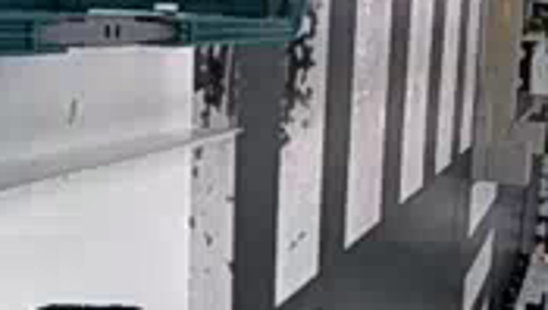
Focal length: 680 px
Question: Please determine how far apart pixel column 327, row 198 and pixel column 518, row 164 are. I need it in cm.
Answer: ~398 cm

Question: For pixel column 327, row 198 and pixel column 236, row 89, which is farther from the camera?
Answer: Pixel column 327, row 198

Question: What is the true 3D distance from pixel column 233, row 273 to pixel column 474, row 111 (cm)?
Answer: ~447 cm

Question: Which is at a greater distance from the camera, pixel column 518, row 164 or pixel column 233, row 273?
Answer: Pixel column 518, row 164

Question: How far away does pixel column 217, row 95 sit from the point where this was shot (cm)?
Answer: ~208 cm

Question: Pixel column 396, row 273 or pixel column 474, row 111, which one's closer?
Answer: Pixel column 396, row 273

